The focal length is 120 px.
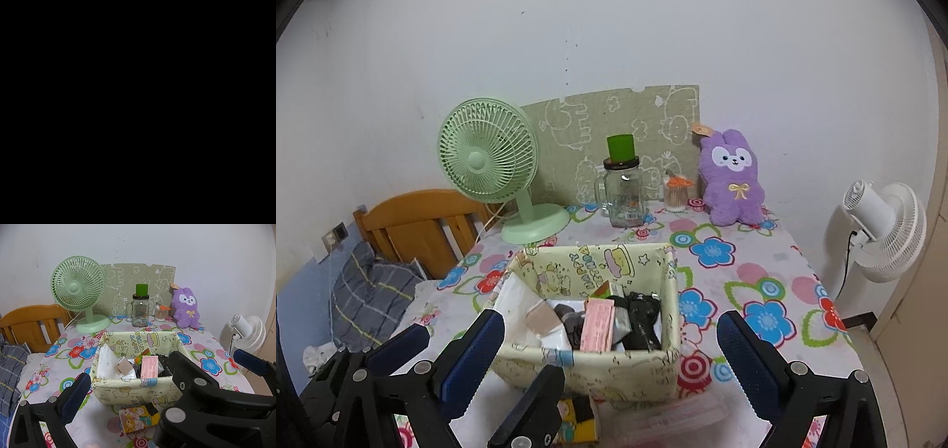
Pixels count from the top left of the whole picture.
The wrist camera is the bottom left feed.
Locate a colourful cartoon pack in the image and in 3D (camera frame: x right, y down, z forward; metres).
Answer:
(139, 417), at (0.002, 0.152, 0.190)

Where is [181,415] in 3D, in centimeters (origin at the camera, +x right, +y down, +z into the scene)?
(1.8, 3.2, 3.9)

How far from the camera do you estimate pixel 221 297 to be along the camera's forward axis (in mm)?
623

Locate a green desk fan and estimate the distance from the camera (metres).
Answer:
[79,294], 0.369 metres

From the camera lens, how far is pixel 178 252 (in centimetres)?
49.1

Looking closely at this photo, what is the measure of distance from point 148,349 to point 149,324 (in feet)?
0.897

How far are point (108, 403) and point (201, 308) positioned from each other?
0.705 metres

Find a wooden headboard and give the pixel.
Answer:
(30,324)

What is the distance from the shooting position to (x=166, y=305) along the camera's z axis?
25.43 inches

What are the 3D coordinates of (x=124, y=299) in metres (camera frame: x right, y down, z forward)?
(-0.074, -0.190, 0.621)

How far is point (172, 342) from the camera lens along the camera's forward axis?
318mm

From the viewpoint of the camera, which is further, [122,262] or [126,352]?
[122,262]

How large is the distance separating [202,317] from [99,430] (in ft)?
2.528

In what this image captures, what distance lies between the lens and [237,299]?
24.53 inches

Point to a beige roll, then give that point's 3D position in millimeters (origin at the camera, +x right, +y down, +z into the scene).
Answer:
(124, 369), at (-27, 67, 236)

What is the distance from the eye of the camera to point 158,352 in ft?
1.104

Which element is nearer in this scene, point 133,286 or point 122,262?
point 122,262

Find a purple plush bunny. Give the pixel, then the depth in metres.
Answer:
(186, 308), 0.528 metres

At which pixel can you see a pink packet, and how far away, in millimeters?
(149, 367), 263 millimeters

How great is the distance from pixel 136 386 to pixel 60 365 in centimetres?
28.2

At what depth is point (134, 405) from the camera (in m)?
0.231

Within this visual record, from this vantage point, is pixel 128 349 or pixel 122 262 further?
pixel 122 262

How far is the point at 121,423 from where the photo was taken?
0.595ft
